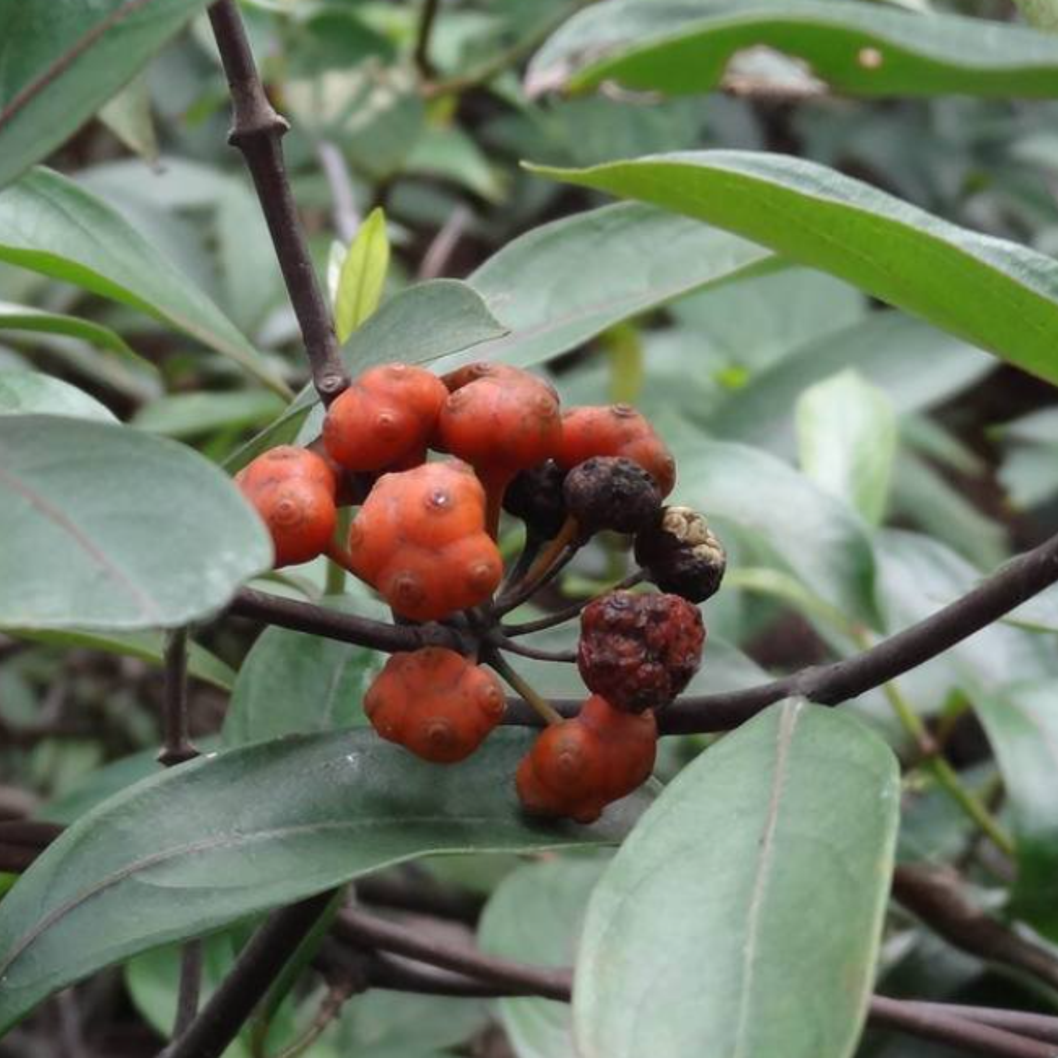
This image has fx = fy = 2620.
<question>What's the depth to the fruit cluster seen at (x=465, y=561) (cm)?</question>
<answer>roughly 21.5 cm</answer>
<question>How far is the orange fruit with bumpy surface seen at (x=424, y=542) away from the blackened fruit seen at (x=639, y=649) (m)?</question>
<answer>roughly 0.022 m</answer>
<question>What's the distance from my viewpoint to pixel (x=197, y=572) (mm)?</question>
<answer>roughly 187 mm</answer>
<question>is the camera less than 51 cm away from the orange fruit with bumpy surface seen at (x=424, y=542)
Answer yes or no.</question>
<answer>yes</answer>
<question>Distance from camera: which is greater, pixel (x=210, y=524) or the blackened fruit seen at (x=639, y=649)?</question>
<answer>the blackened fruit seen at (x=639, y=649)</answer>
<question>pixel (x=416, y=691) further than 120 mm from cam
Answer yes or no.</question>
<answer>yes</answer>
